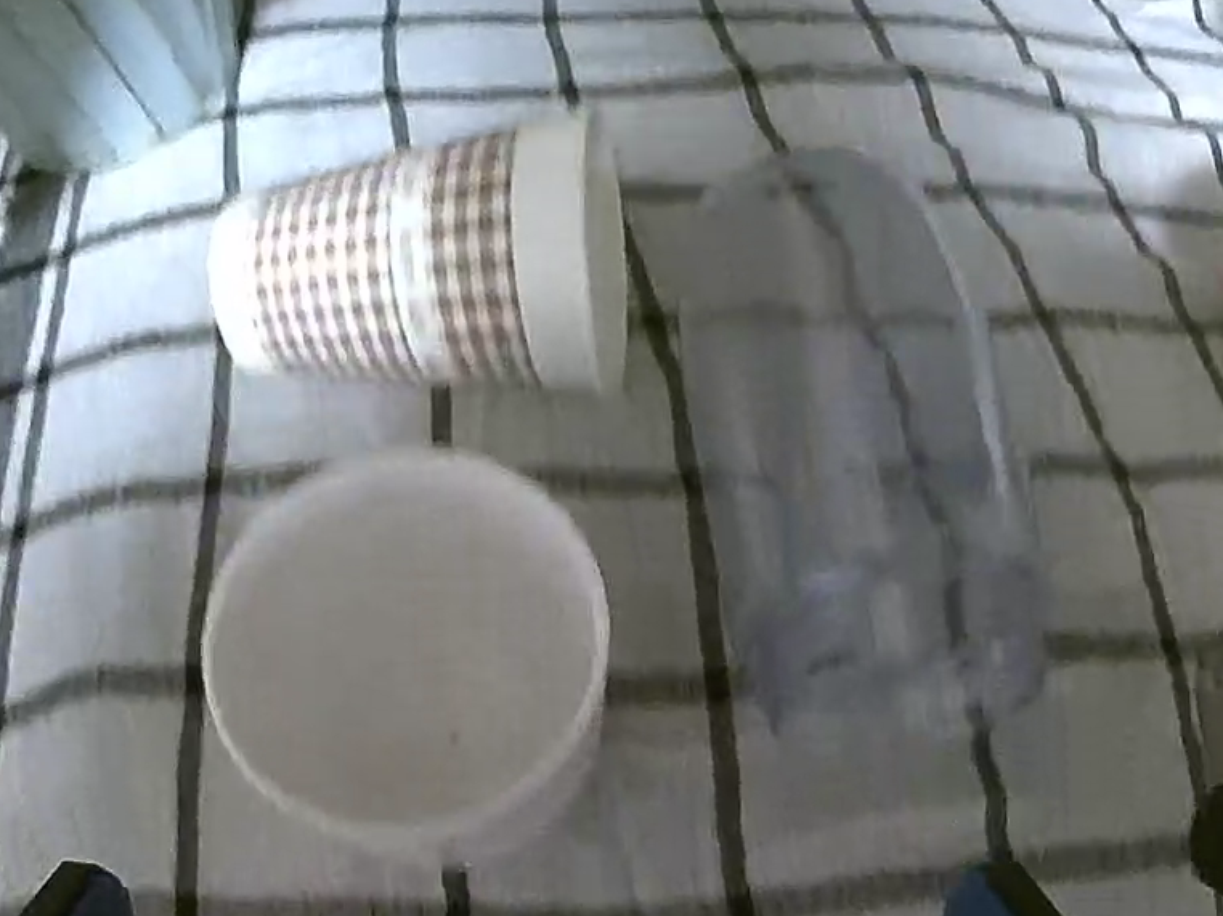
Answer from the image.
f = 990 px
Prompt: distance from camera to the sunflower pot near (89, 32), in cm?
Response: 25.0 cm.

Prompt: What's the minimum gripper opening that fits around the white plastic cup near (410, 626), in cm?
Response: 6.9 cm.

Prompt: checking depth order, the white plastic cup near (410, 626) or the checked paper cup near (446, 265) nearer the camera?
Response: The white plastic cup.

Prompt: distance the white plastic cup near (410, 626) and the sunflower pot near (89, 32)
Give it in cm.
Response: 23.2 cm.

